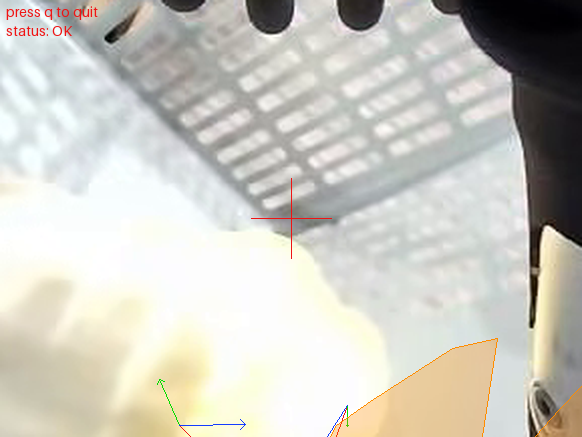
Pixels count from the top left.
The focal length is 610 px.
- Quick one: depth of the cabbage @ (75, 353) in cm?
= 19.4
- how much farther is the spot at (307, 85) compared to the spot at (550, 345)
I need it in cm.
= 25.1
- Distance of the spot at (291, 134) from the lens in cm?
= 36.0
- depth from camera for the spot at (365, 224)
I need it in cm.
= 38.6
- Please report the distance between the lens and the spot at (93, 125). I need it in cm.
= 33.1
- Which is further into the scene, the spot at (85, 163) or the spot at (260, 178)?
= spot at (260, 178)
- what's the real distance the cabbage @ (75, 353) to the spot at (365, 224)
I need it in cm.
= 22.5
